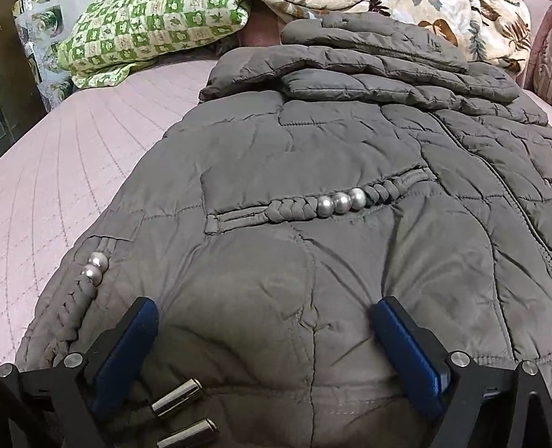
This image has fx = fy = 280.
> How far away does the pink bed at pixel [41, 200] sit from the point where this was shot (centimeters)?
The distance from the camera to the pink bed at pixel [41, 200] is 21 centimeters.
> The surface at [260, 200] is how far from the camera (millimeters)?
The surface at [260, 200] sits 146 millimeters from the camera.
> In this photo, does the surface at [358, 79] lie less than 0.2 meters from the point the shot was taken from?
no
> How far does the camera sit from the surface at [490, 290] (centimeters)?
From where the picture was taken, the surface at [490, 290] is about 9 centimeters away.
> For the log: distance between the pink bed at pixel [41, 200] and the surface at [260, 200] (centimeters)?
A string stretched from the pink bed at pixel [41, 200] to the surface at [260, 200] would measure 24 centimeters.
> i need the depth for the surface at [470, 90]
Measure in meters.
The surface at [470, 90] appears at a camera distance of 0.24 meters.
